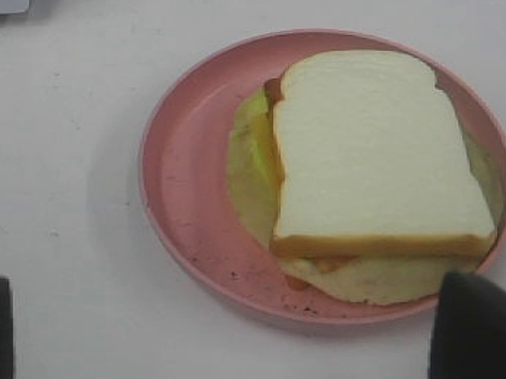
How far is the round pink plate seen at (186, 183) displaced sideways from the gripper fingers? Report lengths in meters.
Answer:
That's 0.015 m to the left.
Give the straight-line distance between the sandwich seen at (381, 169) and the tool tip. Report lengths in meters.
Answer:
I estimate 0.266 m.
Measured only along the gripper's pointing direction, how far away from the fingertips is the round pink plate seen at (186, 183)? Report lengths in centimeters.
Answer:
28.7 cm more.
